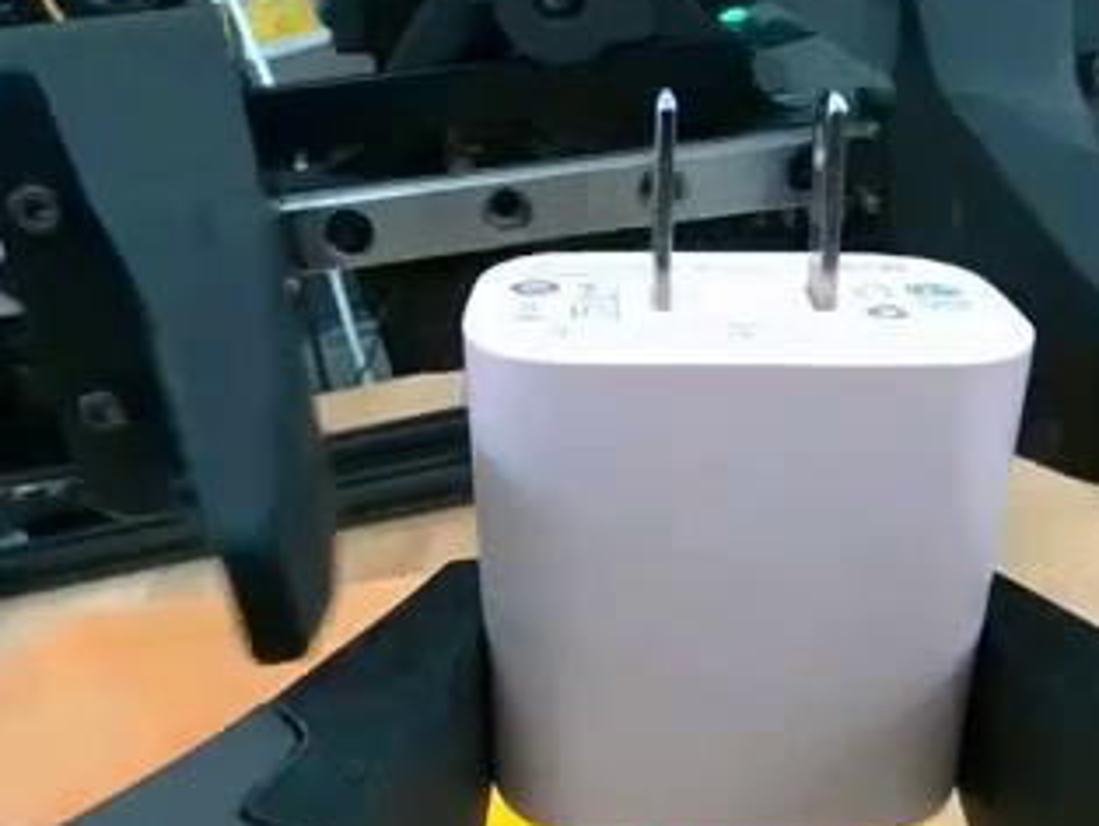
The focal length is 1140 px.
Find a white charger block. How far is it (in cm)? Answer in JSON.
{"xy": [743, 446], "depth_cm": 7.5}
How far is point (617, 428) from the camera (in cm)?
7.5
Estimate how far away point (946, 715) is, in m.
0.084
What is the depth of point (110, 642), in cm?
40.2
